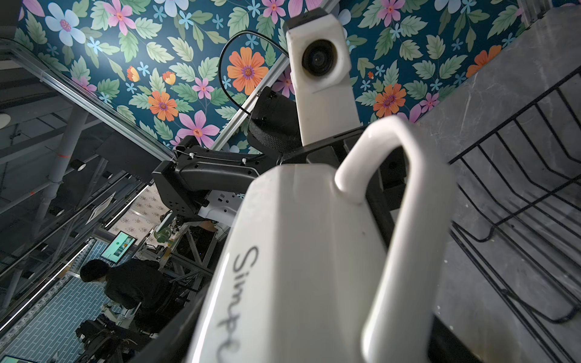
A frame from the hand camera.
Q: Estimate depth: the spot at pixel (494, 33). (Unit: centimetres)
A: about 56.1 cm
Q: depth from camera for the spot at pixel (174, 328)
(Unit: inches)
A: about 2.5 in
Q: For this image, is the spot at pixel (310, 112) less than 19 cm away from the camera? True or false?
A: true
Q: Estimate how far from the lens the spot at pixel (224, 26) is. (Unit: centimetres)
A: about 54.9 cm
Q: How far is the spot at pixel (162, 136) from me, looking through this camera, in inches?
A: about 27.5 in
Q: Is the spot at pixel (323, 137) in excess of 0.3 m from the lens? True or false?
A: false
